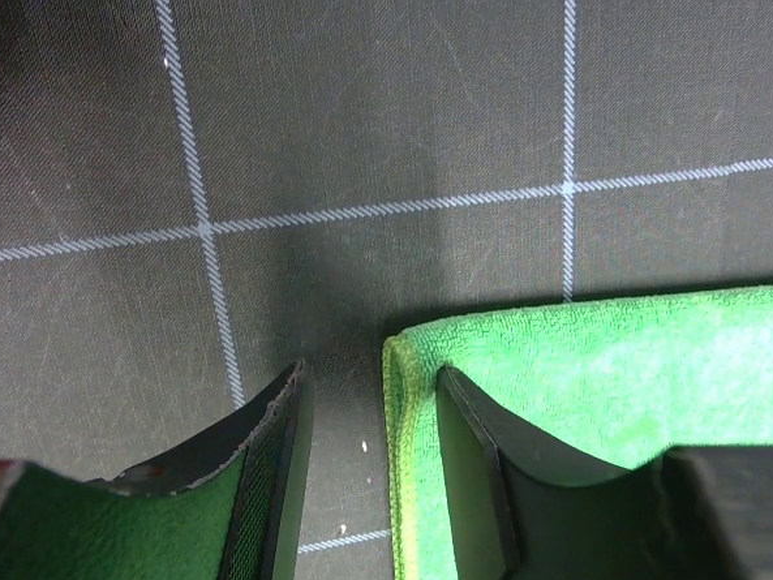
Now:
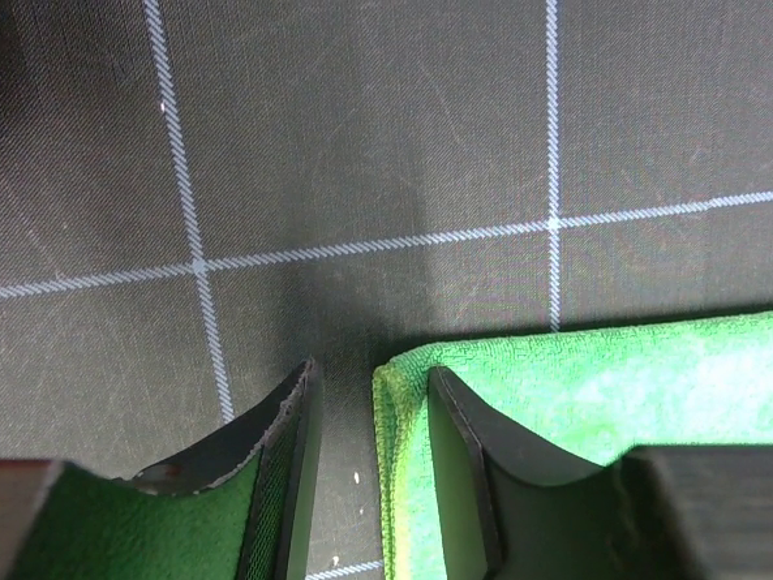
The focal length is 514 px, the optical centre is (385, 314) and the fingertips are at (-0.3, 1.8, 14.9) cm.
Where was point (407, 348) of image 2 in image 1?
[420, 320]
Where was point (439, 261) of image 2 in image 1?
[450, 226]
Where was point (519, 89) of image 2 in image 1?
[535, 45]
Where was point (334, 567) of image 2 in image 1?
[341, 535]
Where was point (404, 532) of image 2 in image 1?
[411, 501]
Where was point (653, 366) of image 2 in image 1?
[669, 337]
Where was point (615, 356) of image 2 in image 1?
[631, 326]
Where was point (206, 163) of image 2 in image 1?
[211, 122]
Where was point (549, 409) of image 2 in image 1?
[563, 381]
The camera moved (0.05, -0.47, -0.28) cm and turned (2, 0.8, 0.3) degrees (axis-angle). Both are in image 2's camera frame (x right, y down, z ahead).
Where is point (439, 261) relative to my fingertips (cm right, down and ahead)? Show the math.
In image 1: (450, 226)
Lens distortion: small
Corrected for the turn = (450, 226) rotated by (-2, -0.8, -0.3) degrees = (442, 244)
Parallax in y = 244 - 261 = -17 px
Pixels from centre = 244 - 314 = -70 px
Depth = (focal length * move down - pixels from centre * move ahead) / parallax = (514 * (-0.47) - (-70) * (-0.28)) / (-17) = (-241.58 - 19.6) / (-17) = -261.18 / (-17) = 15.4 cm
Right of the camera = (x - centre x) * depth / focal length = (439 - 385) * 15.4 / 514 = 1.6 cm
Down from the camera = (y - centre y) * depth / focal length = (261 - 314) * 15.4 / 514 = -1.6 cm
Offset = (right, down, depth) - fingertips = (1.6, -1.6, 15.4) - (-0.3, 1.8, 14.9) = (1.9, -3.4, 0.5) cm
Between the fingers? no
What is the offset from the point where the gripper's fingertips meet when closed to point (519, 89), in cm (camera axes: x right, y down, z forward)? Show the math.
In image 1: (535, 45)
Lens distortion: small
Corrected for the turn = (535, 45) rotated by (-2, -0.8, -0.3) degrees = (523, 68)
Parallax in y = 68 - 89 = -21 px
Pixels from centre = 68 - 314 = -246 px
Depth = (focal length * move down - pixels from centre * move ahead) / parallax = (514 * (-0.47) - (-246) * (-0.28)) / (-21) = (-241.58 - 68.88) / (-21) = -310.46 / (-21) = 14.8 cm
Right of the camera = (x - centre x) * depth / focal length = (519 - 385) * 14.8 / 514 = 3.9 cm
Down from the camera = (y - centre y) * depth / focal length = (89 - 314) * 14.8 / 514 = -6.5 cm
Offset = (right, down, depth) - fingertips = (3.9, -6.5, 14.8) - (-0.3, 1.8, 14.9) = (4.2, -8.3, -0.1) cm
Between the fingers? no
